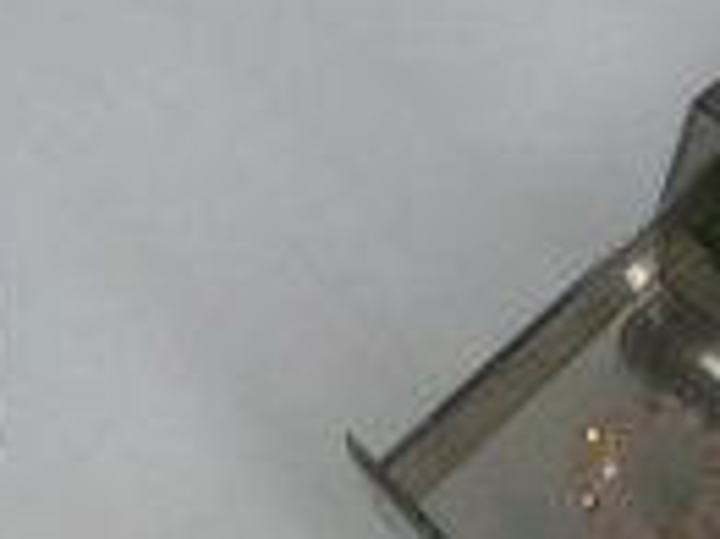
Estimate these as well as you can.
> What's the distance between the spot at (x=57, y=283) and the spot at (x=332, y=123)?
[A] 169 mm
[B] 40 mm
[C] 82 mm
[C] 82 mm
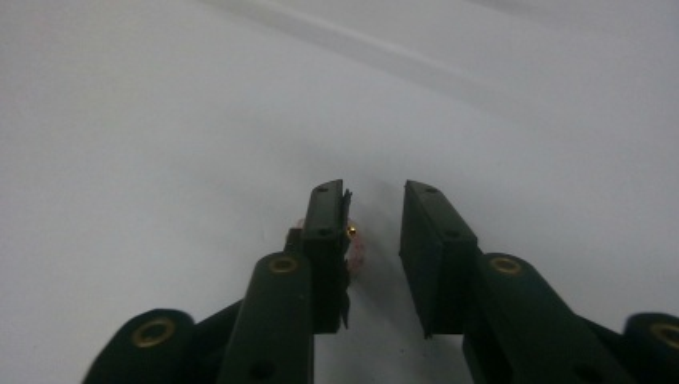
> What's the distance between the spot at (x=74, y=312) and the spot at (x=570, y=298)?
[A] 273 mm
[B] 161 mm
[B] 161 mm
